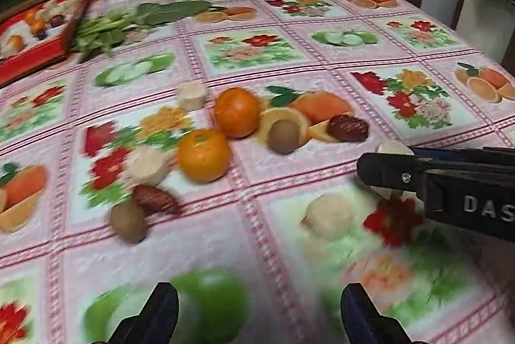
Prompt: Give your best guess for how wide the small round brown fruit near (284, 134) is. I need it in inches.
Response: roughly 0.8in

